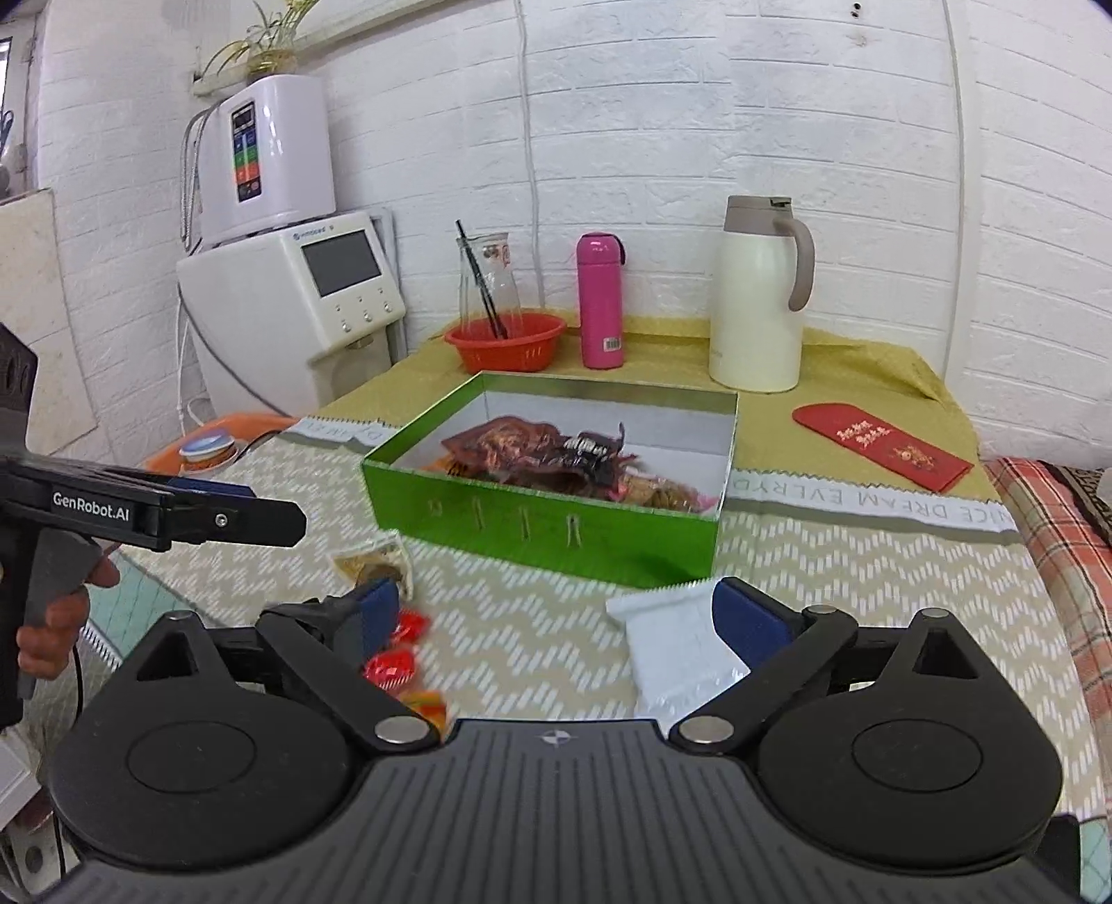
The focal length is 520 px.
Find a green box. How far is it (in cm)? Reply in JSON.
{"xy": [681, 431], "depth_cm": 51.2}
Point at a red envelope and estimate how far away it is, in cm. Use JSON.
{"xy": [928, 466], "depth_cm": 44.9}
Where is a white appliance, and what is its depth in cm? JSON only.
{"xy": [299, 306], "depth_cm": 74.8}
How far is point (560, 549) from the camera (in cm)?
36.0
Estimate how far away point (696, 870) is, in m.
0.034
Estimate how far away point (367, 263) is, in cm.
85.8
